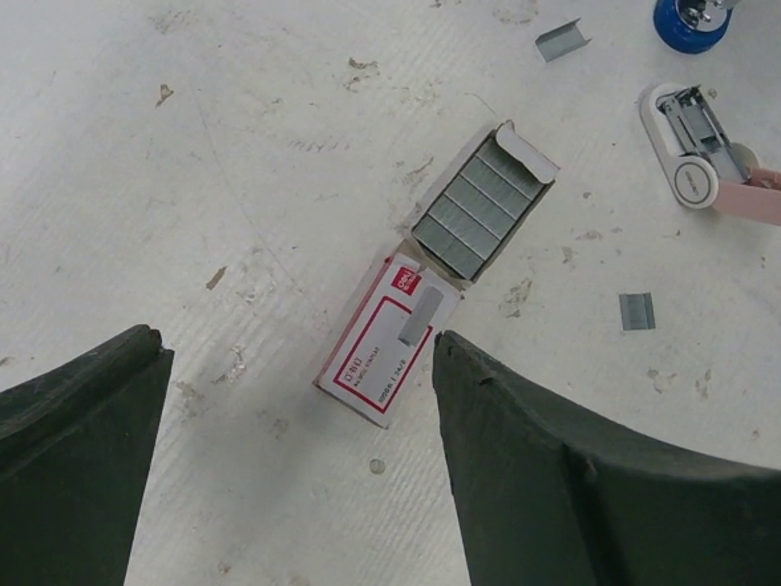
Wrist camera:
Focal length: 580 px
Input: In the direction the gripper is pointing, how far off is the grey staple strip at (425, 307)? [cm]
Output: 6.4
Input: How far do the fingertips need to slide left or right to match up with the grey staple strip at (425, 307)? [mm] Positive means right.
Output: 51
